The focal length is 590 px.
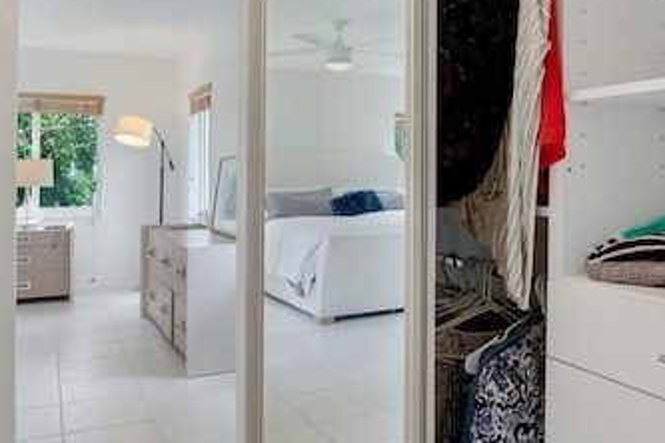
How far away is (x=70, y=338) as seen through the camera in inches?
185

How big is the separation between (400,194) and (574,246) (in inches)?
16.0

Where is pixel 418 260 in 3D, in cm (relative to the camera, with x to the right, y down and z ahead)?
(18, 8, 122)

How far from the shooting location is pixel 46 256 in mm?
5832

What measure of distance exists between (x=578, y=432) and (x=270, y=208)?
4.03 ft

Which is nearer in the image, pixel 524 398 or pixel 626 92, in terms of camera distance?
pixel 626 92

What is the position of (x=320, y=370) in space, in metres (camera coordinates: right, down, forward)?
(-0.03, 0.43, 1.79)

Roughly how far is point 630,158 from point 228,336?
10.4ft

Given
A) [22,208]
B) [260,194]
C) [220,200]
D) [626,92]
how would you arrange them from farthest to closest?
[22,208] → [220,200] → [260,194] → [626,92]

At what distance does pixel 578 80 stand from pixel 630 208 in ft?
0.91

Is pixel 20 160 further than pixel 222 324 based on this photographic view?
Yes

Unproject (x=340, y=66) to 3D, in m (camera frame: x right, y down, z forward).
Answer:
(0.03, -0.43, 1.61)

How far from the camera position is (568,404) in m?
1.06

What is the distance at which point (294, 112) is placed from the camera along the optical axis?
183cm

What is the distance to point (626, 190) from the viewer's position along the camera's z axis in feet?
3.64

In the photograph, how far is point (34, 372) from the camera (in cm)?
391

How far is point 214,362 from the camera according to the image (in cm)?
386

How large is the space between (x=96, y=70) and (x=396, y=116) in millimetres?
5938

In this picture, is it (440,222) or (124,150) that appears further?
(124,150)

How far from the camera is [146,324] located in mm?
5123

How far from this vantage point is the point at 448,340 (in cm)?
146

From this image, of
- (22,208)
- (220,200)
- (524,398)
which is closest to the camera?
(524,398)

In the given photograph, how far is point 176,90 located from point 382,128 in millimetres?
5845
